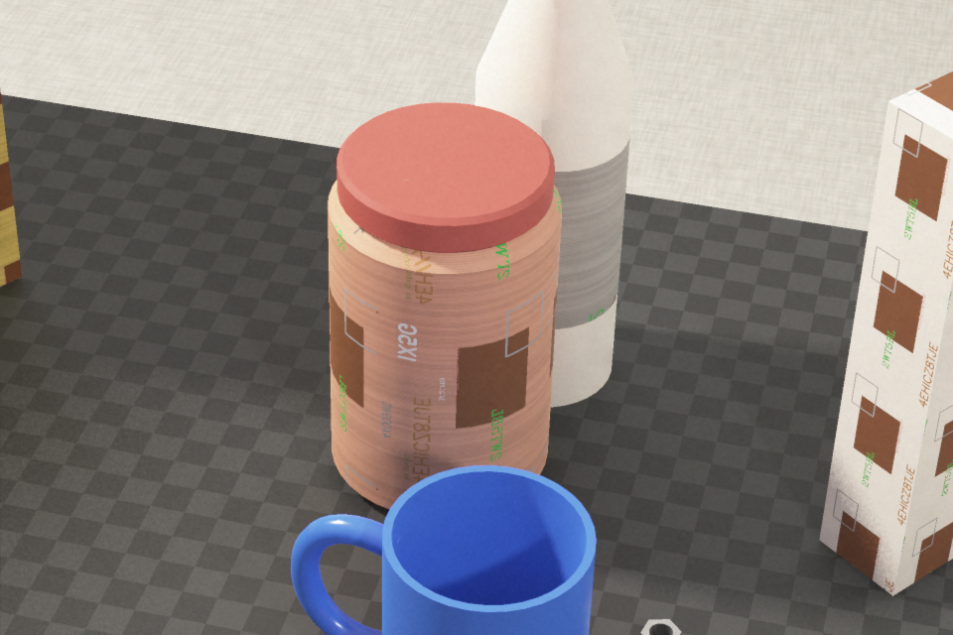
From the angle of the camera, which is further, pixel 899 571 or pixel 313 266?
pixel 313 266

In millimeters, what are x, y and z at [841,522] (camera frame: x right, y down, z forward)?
(136, 76, 873)

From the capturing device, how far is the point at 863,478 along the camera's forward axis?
2.797 ft

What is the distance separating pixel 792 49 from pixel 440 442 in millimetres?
2116

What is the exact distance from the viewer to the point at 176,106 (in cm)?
276.1

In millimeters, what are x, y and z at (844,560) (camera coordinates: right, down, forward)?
(138, 91, 880)

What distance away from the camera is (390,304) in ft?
2.713

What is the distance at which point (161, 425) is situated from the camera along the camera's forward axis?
36.68 inches

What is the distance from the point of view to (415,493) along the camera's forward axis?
77.5cm

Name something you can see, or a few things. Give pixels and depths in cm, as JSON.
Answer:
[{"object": "mug", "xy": [465, 558], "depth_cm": 80.8}]

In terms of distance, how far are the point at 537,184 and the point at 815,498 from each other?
0.595ft

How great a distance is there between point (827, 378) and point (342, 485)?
0.687 ft

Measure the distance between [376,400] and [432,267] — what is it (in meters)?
0.068

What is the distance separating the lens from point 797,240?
1.043m

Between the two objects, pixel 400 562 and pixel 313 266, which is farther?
pixel 313 266

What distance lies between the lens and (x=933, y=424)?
32.19 inches

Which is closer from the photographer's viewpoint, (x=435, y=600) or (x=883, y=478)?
(x=435, y=600)

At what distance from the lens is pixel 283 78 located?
9.240 feet
